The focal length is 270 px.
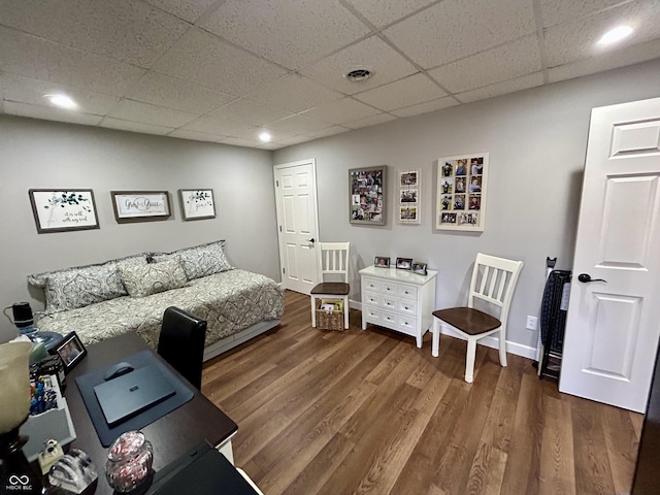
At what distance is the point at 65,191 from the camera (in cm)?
261

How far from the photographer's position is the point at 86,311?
242 cm

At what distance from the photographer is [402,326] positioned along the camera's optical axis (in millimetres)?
2826

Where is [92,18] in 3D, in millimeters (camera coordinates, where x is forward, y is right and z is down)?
(1182, -1029, -994)

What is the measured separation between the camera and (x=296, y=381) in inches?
90.5

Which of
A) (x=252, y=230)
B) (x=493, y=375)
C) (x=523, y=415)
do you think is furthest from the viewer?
(x=252, y=230)

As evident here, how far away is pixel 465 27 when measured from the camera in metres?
1.36

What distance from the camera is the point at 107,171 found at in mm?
2852

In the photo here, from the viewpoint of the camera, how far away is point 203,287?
297 centimetres

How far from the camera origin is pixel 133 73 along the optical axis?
1687 millimetres

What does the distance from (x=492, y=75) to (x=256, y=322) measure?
3.01 m

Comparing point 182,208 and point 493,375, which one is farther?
point 182,208

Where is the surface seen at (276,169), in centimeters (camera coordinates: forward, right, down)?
(429, -83, -122)

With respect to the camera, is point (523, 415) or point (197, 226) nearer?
point (523, 415)

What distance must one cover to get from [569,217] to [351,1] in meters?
2.19

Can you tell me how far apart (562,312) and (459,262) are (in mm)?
877

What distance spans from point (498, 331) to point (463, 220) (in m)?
1.05

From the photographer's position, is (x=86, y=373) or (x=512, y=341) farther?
(x=512, y=341)

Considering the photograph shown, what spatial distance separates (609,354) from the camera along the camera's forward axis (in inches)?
73.6

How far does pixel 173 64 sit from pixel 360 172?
84.3 inches

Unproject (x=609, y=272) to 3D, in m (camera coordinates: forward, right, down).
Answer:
(1.80, 1.84, 0.17)

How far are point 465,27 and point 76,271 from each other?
143 inches

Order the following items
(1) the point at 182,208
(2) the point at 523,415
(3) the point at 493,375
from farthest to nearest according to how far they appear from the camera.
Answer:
1. (1) the point at 182,208
2. (3) the point at 493,375
3. (2) the point at 523,415
